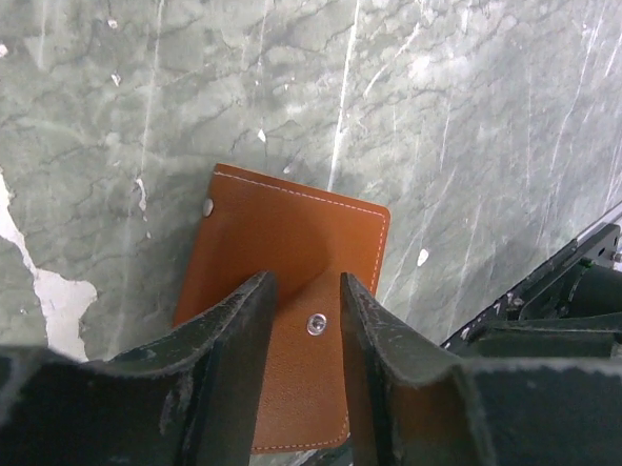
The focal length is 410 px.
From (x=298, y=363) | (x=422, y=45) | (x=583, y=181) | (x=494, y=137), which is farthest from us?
(x=583, y=181)

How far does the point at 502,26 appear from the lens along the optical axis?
0.23m

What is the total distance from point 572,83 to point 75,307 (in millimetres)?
340

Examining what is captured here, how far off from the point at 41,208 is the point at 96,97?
0.118 feet

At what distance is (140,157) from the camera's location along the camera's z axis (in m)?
0.13

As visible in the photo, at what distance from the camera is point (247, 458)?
11.0cm

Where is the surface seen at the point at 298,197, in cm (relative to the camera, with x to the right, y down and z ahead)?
(-0.5, -1.3, 14.9)

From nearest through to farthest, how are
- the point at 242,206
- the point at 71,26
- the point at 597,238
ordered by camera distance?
the point at 71,26 < the point at 242,206 < the point at 597,238

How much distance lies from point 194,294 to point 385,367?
0.300 feet

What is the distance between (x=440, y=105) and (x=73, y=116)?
16.9 cm

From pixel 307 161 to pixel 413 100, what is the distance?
0.223 feet

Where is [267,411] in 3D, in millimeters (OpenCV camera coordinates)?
(-16, 69, 158)

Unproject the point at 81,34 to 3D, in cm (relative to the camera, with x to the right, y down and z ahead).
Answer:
(-6.4, -5.5, 11.5)

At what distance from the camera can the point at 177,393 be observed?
0.06m

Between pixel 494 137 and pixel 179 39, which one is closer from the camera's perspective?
pixel 179 39

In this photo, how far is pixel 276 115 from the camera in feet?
0.52

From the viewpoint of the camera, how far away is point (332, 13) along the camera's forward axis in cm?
16.0

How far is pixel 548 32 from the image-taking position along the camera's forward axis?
259 mm

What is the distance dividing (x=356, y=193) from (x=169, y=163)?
0.09 metres

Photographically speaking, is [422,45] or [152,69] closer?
[152,69]

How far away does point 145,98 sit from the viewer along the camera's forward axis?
0.13 metres

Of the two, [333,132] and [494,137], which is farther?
[494,137]

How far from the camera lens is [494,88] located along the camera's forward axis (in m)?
0.24
